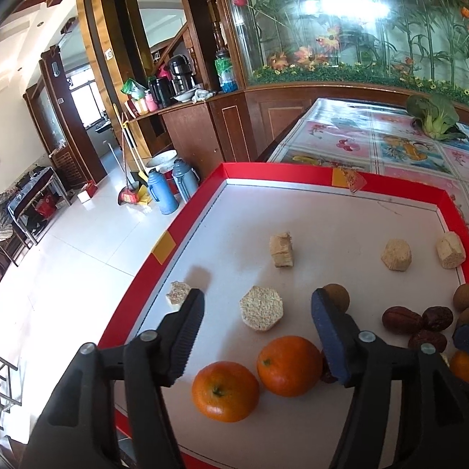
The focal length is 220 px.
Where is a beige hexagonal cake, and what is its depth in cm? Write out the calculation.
Location: (261, 308)
Opposite edges: (246, 324), (276, 291)
Size in the image = √((276 - 246)² + (324 - 291)²) = 45 px
True size ≈ 2.7 cm
Depth = focal length × true size / size in the image = 220 × 2.7 / 45 = 13.2 cm
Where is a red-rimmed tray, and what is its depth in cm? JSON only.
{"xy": [331, 171], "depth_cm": 20.8}
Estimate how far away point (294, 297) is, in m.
0.15
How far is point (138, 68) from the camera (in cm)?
127.0
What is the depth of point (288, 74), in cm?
103.9
